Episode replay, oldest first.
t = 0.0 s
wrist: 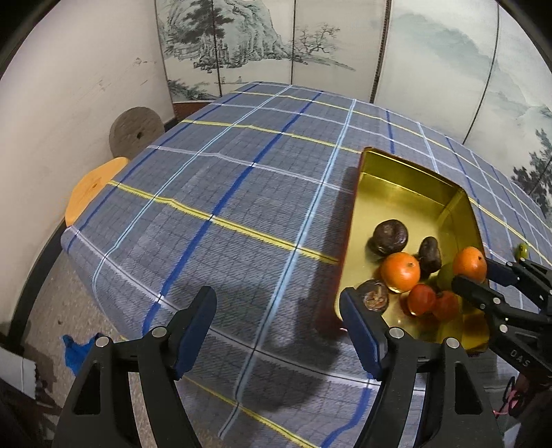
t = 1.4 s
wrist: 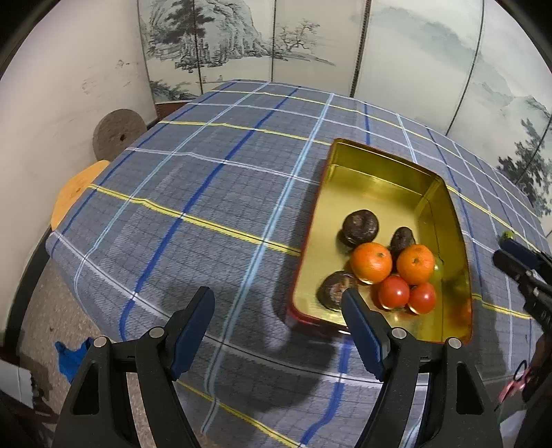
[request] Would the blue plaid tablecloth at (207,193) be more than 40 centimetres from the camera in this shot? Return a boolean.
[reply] False
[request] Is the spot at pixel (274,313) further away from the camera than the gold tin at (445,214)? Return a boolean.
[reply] False
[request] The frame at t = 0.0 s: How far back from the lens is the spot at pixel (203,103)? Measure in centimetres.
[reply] 126.3 centimetres
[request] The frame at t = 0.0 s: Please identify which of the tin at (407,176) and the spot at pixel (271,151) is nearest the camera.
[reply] The tin at (407,176)
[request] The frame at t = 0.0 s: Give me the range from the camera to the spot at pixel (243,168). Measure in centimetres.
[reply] 29.0 centimetres
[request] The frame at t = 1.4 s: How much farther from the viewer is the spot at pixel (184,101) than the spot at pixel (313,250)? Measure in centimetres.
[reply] 99.0 centimetres
